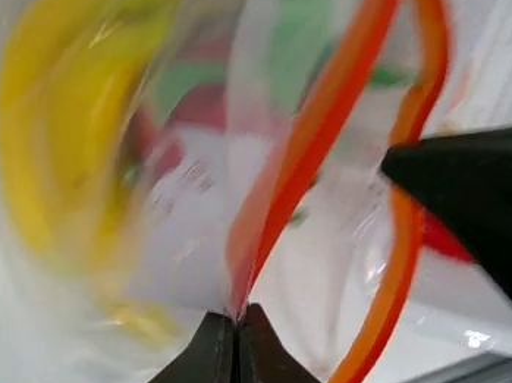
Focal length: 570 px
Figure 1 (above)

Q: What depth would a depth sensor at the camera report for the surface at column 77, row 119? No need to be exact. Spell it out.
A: twenty-nine centimetres
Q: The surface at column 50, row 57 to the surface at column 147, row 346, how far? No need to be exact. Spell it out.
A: nineteen centimetres
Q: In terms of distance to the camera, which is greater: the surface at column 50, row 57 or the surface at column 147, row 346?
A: the surface at column 147, row 346
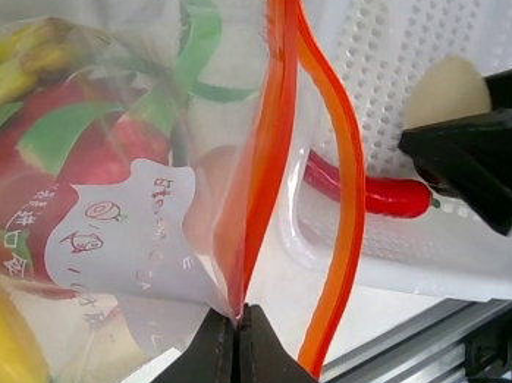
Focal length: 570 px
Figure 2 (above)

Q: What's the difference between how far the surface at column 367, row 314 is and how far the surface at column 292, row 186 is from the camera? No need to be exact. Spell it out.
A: nineteen centimetres
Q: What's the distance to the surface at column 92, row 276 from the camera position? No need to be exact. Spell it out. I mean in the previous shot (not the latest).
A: thirty-three centimetres
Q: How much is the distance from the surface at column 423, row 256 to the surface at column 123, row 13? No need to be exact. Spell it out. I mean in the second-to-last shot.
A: twenty-seven centimetres
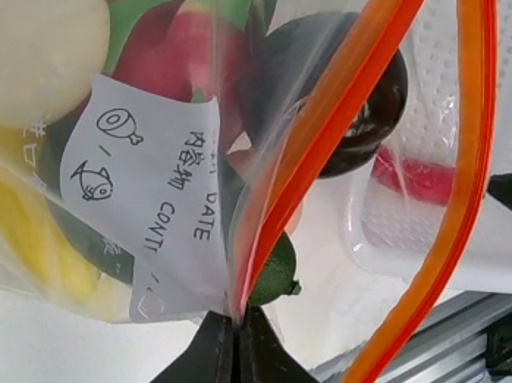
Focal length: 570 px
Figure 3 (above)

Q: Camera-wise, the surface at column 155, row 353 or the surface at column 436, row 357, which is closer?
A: the surface at column 155, row 353
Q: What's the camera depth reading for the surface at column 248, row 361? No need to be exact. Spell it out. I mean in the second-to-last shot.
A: ten centimetres
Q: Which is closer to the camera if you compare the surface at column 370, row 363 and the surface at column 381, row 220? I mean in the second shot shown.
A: the surface at column 381, row 220
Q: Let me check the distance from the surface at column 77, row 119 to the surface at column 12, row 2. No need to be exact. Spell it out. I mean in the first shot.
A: seven centimetres
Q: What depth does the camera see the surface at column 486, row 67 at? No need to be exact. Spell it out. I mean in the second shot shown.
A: forty-nine centimetres
